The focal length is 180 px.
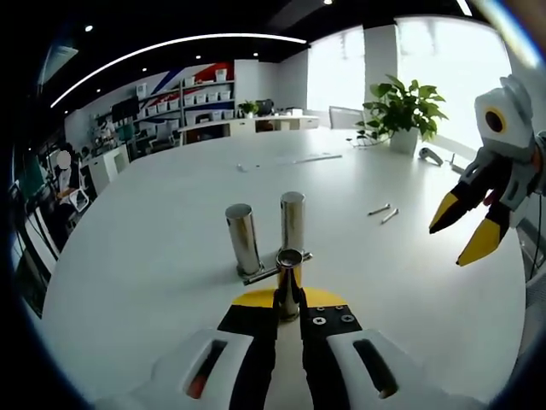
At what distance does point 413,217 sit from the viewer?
0.227m

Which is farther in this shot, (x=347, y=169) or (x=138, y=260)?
(x=347, y=169)

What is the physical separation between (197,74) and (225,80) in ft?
3.065

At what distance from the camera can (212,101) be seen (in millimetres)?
3903

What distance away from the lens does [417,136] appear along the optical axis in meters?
0.561

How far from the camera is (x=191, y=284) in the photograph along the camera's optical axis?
137 mm

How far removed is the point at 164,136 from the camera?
3.579m

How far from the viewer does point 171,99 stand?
3549 mm

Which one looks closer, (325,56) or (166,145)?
(325,56)

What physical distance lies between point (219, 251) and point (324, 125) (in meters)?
4.020

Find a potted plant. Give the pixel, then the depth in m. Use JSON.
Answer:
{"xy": [401, 112], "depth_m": 0.549}

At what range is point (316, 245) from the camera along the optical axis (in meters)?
0.185

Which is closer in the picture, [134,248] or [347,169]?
[134,248]

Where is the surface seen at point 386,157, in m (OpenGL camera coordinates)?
(0.352, 0.176, -0.537)

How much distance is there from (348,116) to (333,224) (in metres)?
1.700

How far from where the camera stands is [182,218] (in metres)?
0.227

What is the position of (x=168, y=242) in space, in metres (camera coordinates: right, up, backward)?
(-0.140, -0.041, -0.184)

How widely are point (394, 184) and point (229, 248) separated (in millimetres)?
347

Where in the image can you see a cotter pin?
[275,269]
